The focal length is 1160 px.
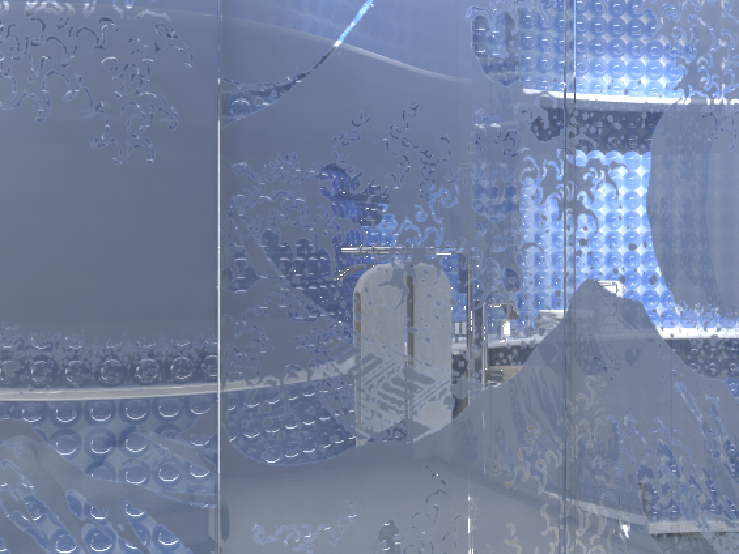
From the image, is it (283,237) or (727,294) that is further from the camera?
(727,294)

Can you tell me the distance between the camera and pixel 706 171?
3.66 meters

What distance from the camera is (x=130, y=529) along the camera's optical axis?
3.10 meters

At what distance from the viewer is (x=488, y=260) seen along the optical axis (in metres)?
3.42

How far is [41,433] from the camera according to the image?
3.02 m

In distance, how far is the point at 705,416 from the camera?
368 centimetres

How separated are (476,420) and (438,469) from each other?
0.60 ft

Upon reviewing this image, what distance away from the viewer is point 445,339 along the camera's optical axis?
3377 millimetres

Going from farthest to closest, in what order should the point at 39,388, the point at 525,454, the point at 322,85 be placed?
the point at 525,454 > the point at 322,85 > the point at 39,388

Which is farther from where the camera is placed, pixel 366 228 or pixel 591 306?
pixel 591 306

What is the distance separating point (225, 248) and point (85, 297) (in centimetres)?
38

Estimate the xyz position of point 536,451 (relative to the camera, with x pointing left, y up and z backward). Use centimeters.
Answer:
(-51, -53, -349)

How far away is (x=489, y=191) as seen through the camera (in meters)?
3.42

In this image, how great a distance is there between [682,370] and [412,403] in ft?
3.03

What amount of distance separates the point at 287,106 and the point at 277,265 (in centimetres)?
44

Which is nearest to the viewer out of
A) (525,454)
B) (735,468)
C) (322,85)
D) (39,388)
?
(39,388)

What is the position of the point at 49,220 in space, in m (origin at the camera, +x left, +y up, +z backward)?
(0.81, 0.15, -3.01)

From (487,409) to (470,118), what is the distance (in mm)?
863

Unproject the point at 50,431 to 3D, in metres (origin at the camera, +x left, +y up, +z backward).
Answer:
(0.80, -0.39, -3.03)

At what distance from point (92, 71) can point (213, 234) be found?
0.52 meters

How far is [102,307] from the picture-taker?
3.06 metres

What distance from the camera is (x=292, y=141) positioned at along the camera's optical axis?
320cm
